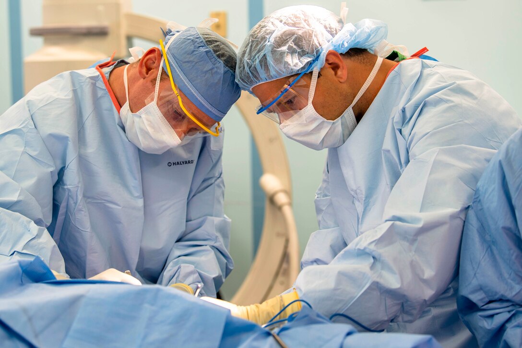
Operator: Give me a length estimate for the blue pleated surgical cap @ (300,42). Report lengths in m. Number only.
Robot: 0.29
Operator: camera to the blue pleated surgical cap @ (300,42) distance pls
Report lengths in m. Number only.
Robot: 1.51
